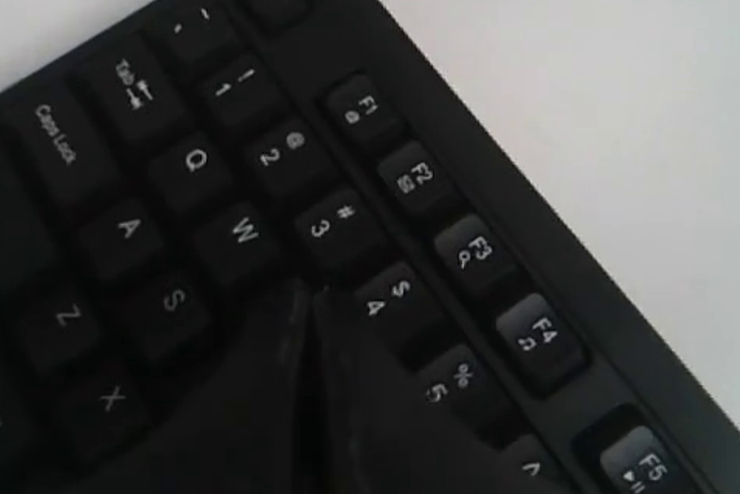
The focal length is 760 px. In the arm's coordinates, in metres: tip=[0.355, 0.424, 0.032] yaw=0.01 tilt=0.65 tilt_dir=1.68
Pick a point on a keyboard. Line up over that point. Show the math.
Keyboard: at (28, 286)
Where the gripper would land: (316, 389)
Error right in the picture ≈ -0.058 m
Error up in the picture ≈ 0.020 m
Picture right, in the arm's axes = (cos(yaw), sin(yaw)) = (cos(0.01), sin(0.01)) = (1.000, 0.010)
Picture up, in the arm's axes = (-sin(yaw), cos(yaw)) = (-0.010, 1.000)
Move = error right × picture right + error up × picture up = -0.058 × (1.000, 0.010) + 0.020 × (-0.010, 1.000) = (-0.058, 0.019) m
New position = tip + move = (0.355, 0.424) + (-0.058, 0.019) = (0.297, 0.443) m
Length of the move = √((-0.058)² + 0.019²) = 0.061 m
Lined up before moving (within 0.02 m)? 0.061 ≥ 0.02, so no
